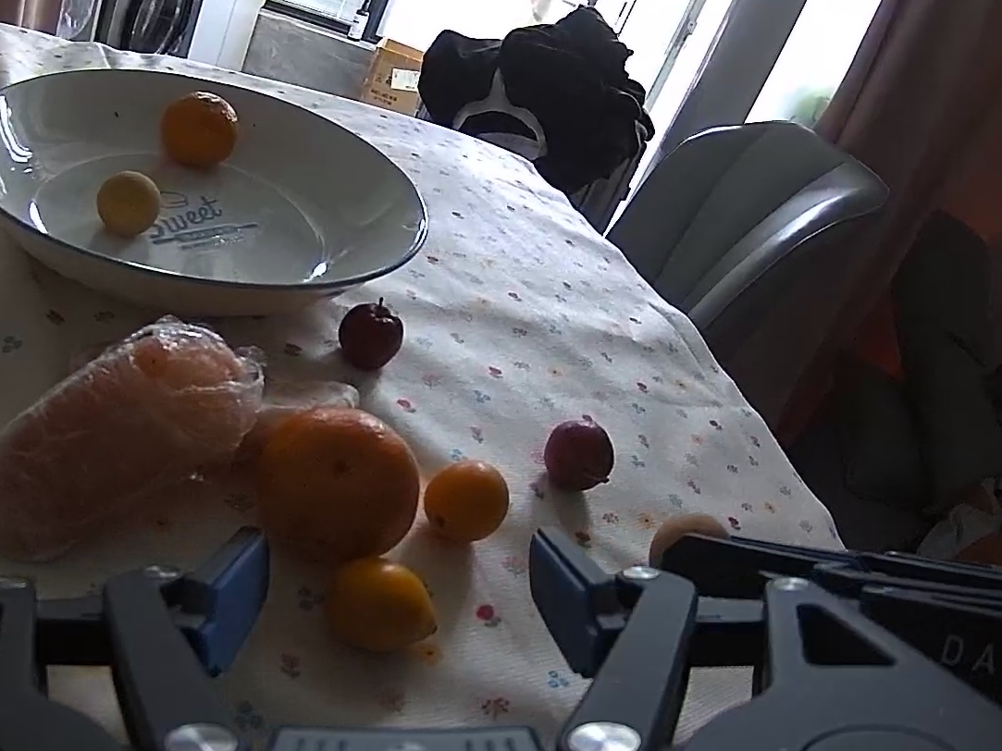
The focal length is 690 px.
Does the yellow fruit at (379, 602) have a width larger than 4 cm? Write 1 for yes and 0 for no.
0

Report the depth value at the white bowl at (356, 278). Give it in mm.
229 mm from the camera.

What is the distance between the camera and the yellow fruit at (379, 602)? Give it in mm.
Close to 159 mm.

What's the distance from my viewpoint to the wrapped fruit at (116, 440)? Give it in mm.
Roughly 151 mm from the viewpoint.

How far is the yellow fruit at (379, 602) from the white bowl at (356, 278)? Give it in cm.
Best guess: 11 cm.

